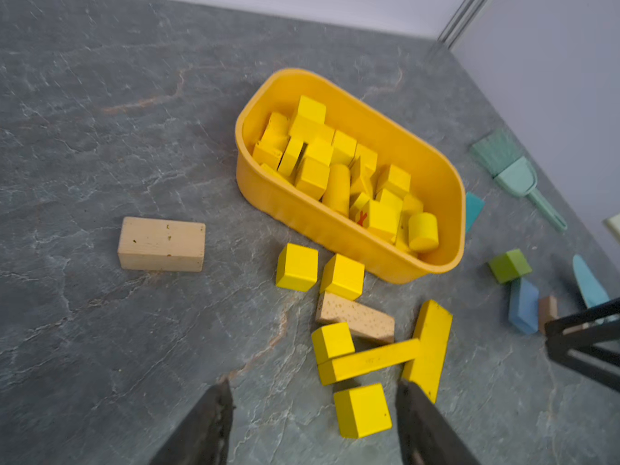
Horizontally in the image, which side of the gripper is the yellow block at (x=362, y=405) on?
Right

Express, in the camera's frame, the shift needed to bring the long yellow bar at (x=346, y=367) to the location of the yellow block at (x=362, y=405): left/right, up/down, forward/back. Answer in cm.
Right by 1.0cm / down by 2.3cm / back by 1.0cm

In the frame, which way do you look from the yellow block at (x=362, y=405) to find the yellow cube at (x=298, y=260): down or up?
Up

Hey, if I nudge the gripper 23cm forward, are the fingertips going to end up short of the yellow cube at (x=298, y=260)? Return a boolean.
False

